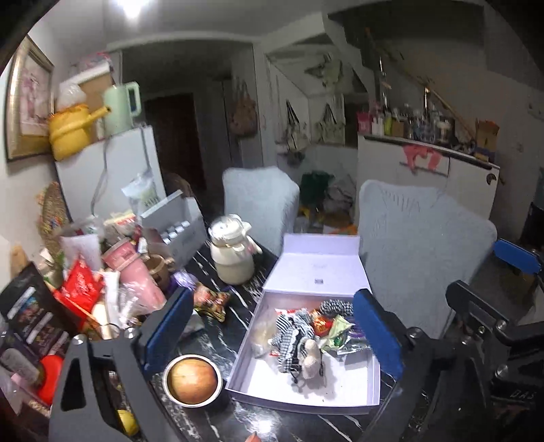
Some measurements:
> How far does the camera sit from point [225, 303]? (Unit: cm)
Estimated at 46.4 centimeters.
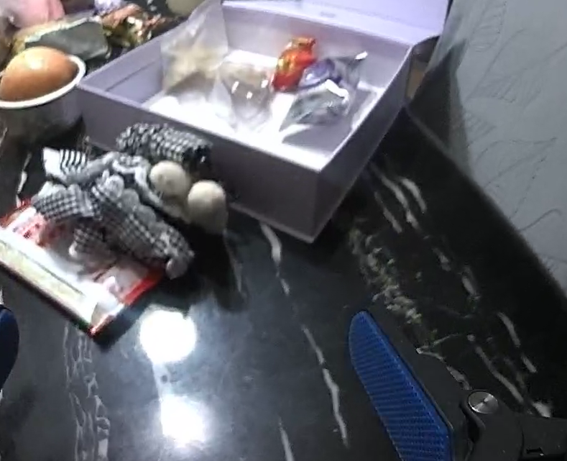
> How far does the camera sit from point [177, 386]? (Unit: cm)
Estimated at 21.9 centimeters.
